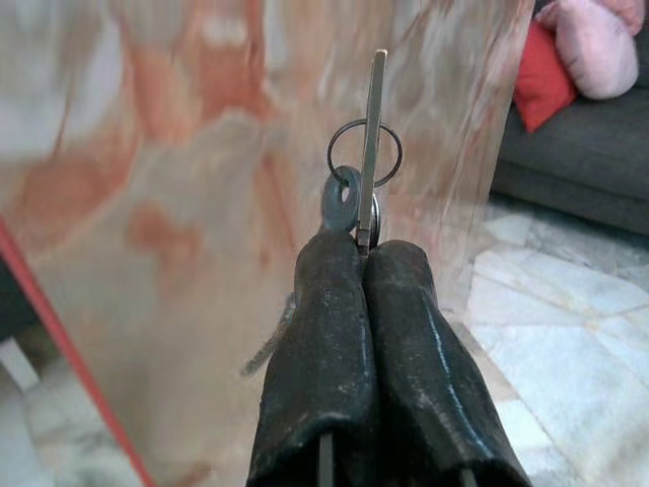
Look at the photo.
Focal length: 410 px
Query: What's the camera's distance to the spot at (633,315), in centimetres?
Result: 112.6
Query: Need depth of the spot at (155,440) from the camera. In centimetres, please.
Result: 21.2
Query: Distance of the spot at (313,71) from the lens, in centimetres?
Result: 22.3
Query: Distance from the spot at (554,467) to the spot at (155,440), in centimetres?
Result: 87.4
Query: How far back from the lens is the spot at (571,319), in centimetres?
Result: 110.9
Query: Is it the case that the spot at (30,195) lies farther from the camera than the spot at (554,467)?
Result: no
